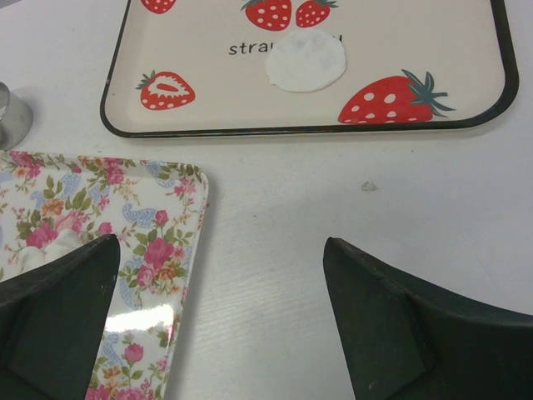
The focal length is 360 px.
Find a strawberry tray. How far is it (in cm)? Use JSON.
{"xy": [428, 78], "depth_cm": 29.6}
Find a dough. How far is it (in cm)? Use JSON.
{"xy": [305, 62], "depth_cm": 33.2}
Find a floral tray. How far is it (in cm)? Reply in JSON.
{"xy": [16, 196], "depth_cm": 36.9}
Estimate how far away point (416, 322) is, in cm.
7.7
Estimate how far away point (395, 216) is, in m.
0.27
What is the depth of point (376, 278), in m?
0.10
